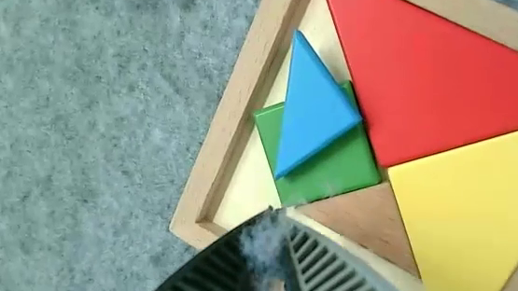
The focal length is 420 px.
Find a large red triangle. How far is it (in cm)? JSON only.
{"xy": [439, 76], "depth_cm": 12.7}
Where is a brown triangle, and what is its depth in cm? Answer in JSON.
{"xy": [369, 220], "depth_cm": 14.0}
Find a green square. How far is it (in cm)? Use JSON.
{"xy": [335, 172], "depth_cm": 13.9}
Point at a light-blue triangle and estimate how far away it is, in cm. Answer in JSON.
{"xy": [313, 103], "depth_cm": 13.1}
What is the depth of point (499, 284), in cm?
13.2
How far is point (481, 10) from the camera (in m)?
0.123
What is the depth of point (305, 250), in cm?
10.9
